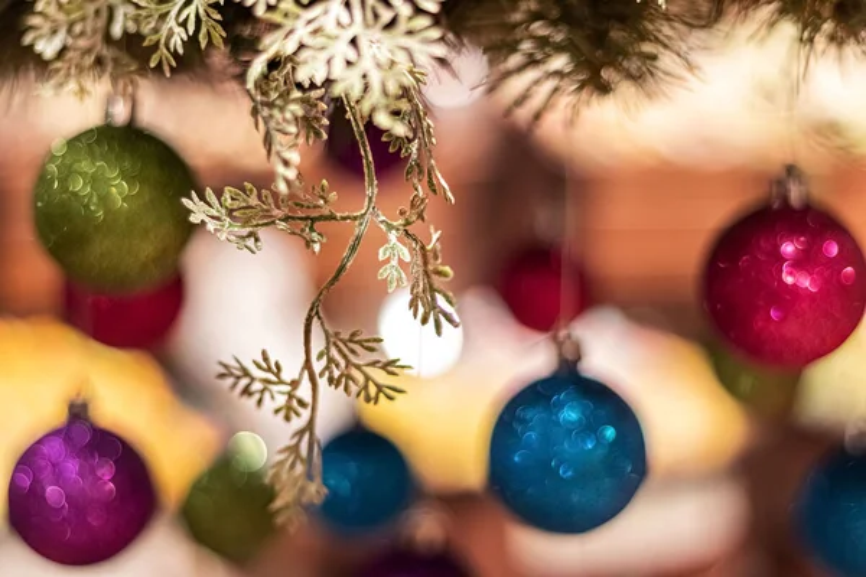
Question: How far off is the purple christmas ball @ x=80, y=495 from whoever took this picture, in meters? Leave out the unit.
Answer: 0.557

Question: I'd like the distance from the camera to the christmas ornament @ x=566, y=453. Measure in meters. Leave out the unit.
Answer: 0.551

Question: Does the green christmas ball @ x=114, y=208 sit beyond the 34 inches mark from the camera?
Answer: No.

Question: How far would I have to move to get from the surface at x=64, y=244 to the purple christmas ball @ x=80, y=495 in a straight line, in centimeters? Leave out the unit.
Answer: 10.5

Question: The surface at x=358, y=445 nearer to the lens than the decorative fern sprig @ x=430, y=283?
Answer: No.

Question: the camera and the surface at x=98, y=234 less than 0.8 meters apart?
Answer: Yes.

